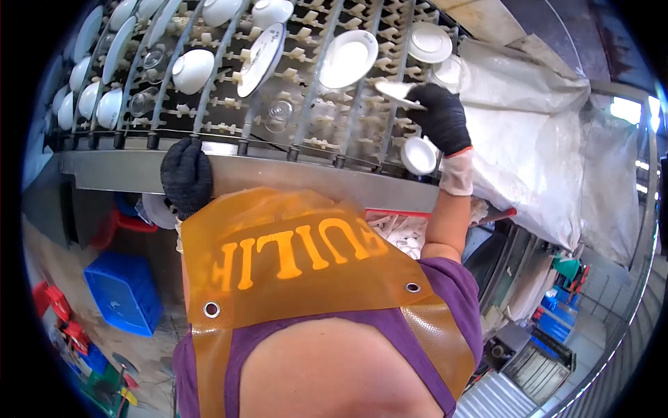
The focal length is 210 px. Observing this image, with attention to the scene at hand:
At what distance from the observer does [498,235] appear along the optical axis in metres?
1.33

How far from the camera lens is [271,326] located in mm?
135

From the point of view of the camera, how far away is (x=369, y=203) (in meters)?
0.49

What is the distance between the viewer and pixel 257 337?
127mm

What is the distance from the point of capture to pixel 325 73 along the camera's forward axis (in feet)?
1.28

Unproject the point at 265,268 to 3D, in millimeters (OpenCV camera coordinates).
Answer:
(-79, 58, 185)

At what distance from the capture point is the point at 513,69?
1.452ft

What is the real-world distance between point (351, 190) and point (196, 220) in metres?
0.31

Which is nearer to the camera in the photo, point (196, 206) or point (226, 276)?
point (226, 276)

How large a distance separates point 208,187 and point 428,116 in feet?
1.22

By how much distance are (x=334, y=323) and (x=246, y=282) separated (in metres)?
0.09

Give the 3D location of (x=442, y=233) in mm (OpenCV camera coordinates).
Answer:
(172, 49, 369)

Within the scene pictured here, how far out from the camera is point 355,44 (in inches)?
13.71

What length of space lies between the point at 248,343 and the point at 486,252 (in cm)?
184.8

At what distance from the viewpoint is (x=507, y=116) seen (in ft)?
1.75

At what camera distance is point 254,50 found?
0.31 metres

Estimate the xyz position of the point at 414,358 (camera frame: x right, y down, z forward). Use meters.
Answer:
(0.053, 0.123, 0.136)

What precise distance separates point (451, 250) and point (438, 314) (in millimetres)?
218

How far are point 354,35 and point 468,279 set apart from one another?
49.8cm
